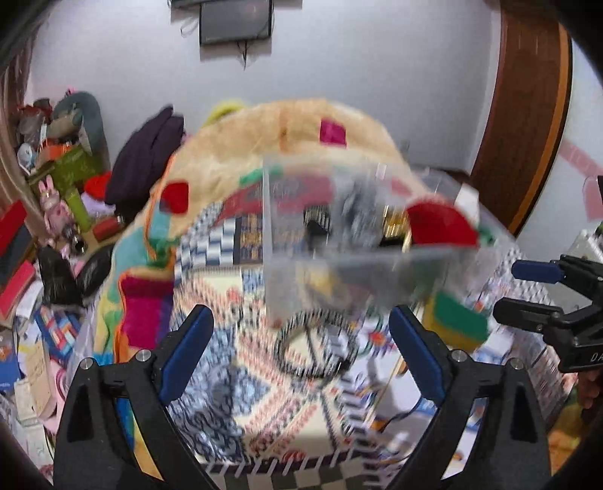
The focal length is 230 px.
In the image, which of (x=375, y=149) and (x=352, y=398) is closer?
(x=352, y=398)

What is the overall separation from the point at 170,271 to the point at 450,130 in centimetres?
218.1

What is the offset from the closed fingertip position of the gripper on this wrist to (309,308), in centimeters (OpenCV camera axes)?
(0.6, 1.4, 3.8)

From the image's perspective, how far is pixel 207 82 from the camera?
105.5 cm

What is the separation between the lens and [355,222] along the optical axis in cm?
14.9

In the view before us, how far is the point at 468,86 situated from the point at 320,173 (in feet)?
6.454

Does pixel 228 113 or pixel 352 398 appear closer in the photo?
pixel 352 398

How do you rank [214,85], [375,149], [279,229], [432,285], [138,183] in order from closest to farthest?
[432,285] → [279,229] → [138,183] → [375,149] → [214,85]

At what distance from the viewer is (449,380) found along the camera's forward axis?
2.10 inches

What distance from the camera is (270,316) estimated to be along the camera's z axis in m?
0.165

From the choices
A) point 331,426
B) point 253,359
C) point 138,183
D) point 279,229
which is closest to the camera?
point 331,426

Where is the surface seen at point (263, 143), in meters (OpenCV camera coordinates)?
(-0.104, -0.273, 0.584)

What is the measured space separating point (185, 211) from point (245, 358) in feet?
1.441

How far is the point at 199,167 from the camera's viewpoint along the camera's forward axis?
1.754 ft

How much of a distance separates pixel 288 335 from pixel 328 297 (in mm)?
47

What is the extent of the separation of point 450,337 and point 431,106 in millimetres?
1895

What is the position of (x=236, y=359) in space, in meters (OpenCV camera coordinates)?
(-0.049, 0.087, 0.153)

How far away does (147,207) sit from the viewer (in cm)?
49.2

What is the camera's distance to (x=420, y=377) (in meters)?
0.069

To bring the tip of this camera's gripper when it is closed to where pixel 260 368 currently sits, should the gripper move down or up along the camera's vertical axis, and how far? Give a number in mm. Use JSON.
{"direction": "down", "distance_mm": 57}

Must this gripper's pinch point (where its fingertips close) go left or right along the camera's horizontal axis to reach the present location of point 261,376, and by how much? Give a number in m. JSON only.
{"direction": "left", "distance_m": 0.029}

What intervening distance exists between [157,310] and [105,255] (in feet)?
0.965

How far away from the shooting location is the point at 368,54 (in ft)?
3.520

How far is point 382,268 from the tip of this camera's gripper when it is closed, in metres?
0.059

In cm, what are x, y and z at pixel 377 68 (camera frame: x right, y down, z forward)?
(49.8, -115.8, 114.5)

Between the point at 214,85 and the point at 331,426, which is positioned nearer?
the point at 331,426

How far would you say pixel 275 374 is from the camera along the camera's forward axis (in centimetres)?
14.8
